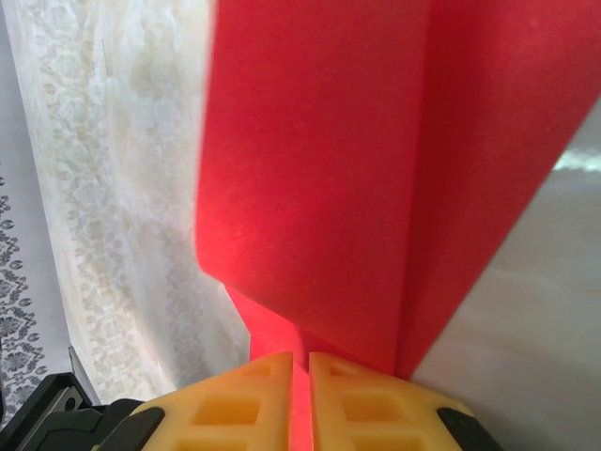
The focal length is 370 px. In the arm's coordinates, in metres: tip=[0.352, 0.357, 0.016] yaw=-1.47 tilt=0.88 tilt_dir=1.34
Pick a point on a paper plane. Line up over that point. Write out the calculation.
Paper plane: at (319, 188)
Going straight down, the gripper lands at: (319, 360)
Gap right in the picture ≈ 0.005 m
Gap up in the picture ≈ 0.045 m
Picture right, in the arm's axes = (cos(yaw), sin(yaw)) = (cos(-1.47), sin(-1.47)) = (0.101, -0.995)
Picture up, in the arm's axes = (-sin(yaw), cos(yaw)) = (0.995, 0.101)
Move = gap right * picture right + gap up * picture up = 0.005 * (0.101, -0.995) + 0.045 * (0.995, 0.101) = (0.045, 0.000) m
New position = tip + move = (0.352, 0.357) + (0.045, 0.000) = (0.397, 0.357) m
Distance to move = sqrt(0.045^2 + 0.000^2) = 0.045 m
Lined up before moving (within 0.02 m)? 0.045 >= 0.02, so no
